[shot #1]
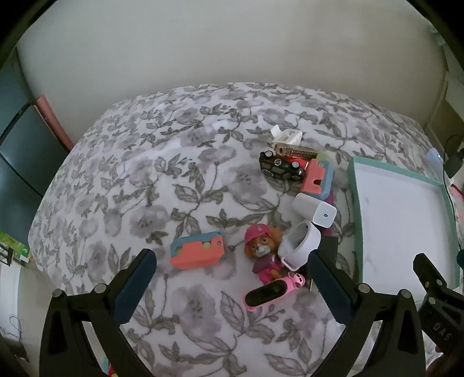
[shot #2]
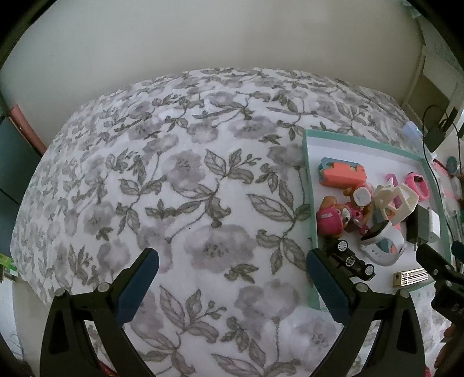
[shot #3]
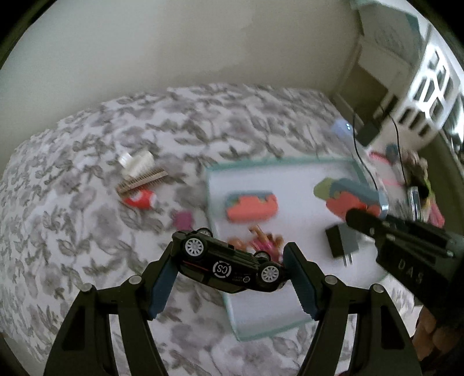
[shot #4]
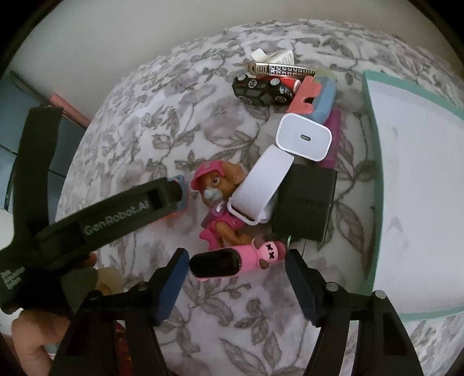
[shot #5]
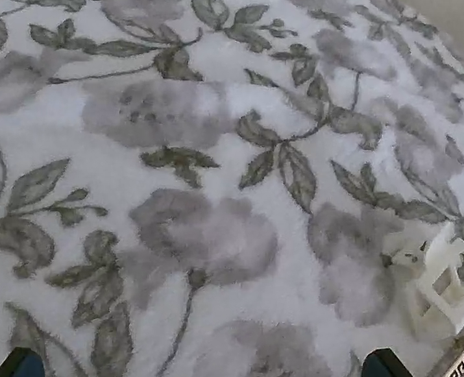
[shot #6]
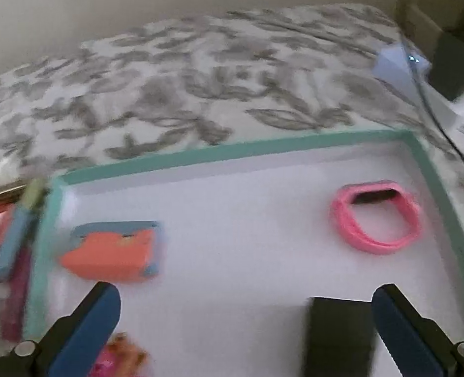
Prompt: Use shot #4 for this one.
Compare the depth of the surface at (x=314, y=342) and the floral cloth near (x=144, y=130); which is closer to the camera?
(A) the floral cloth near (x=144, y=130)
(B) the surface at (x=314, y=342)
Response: B

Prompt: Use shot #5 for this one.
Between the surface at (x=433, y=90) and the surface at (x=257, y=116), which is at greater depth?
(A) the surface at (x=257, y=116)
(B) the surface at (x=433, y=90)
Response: B

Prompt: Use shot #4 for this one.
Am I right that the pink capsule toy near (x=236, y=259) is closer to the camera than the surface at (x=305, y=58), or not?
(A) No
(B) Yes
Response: B

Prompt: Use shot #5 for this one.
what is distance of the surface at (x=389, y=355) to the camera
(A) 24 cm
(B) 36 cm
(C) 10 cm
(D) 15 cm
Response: C

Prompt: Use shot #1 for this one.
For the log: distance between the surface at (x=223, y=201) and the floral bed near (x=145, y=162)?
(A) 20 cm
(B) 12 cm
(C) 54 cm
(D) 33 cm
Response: A

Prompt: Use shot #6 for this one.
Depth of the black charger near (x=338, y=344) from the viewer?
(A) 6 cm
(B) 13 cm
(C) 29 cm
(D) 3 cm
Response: B

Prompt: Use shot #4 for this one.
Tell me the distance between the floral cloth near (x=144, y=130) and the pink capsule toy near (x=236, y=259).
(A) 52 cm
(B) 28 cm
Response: B

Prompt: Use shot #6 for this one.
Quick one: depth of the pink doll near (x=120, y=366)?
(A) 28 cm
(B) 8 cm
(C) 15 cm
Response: C

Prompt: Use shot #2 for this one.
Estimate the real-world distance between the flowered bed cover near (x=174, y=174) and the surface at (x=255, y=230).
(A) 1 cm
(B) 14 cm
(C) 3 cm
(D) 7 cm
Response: B

